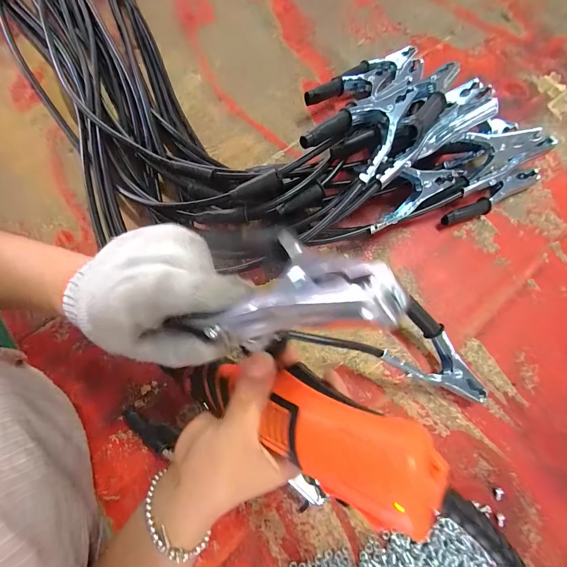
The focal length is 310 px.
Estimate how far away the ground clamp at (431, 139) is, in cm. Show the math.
Edges: (377, 176), (497, 99)
Physical span ≈ 16.2 cm
Apparent span = sqrt((497 - 377)^2 + (176 - 99)^2) = 143 px
Depth = focal length * physical span / apparent span = 310 * 16.2 / 143 = 35.1 cm
